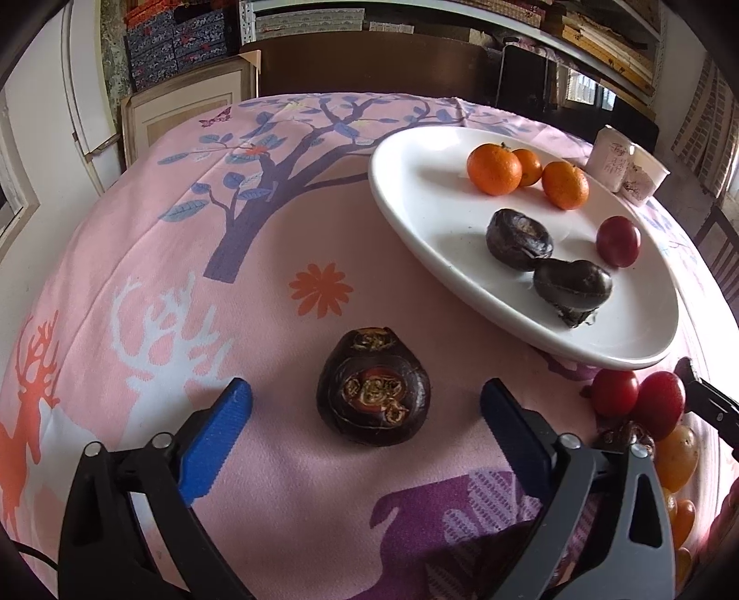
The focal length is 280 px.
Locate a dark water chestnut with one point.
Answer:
(373, 393)

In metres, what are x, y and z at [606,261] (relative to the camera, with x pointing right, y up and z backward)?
(0.189, 0.033, -0.161)

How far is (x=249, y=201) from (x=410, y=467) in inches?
7.82

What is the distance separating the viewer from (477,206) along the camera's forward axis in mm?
189

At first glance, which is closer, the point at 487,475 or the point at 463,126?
the point at 487,475

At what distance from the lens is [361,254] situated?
16.0cm

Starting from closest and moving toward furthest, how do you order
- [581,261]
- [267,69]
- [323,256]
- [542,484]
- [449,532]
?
[542,484], [449,532], [581,261], [323,256], [267,69]

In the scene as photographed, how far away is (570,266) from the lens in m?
0.110

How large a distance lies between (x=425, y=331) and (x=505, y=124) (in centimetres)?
41.8

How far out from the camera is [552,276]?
4.40 inches

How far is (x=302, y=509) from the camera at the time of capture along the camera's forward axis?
0.280 feet

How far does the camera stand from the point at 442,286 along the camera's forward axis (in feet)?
0.489

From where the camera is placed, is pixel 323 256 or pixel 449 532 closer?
pixel 449 532

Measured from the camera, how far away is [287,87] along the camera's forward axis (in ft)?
2.562

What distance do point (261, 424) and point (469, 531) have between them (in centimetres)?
9.7

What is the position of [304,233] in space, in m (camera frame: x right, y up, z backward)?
(-0.038, 0.043, -0.170)

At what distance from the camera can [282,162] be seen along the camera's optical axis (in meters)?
0.229
